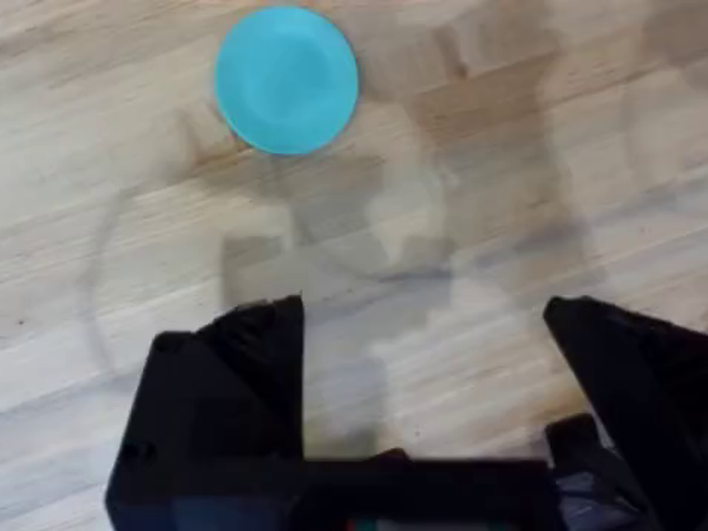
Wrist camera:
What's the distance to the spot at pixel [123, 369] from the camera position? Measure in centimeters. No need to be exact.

43

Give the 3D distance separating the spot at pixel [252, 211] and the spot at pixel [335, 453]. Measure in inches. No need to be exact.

9

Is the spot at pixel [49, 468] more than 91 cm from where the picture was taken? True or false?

false

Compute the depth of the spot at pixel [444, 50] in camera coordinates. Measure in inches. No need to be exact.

18

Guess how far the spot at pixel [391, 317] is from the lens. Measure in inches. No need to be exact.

19

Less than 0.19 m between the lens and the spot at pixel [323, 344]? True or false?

false

